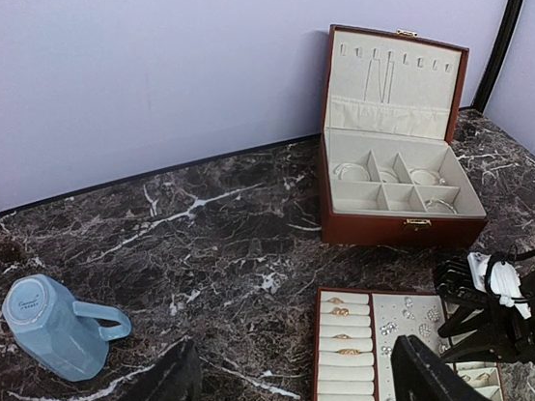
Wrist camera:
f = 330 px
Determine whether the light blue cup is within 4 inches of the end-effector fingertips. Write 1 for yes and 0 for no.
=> 0
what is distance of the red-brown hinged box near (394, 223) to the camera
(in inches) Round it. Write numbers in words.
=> sixteen inches
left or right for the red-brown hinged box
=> right
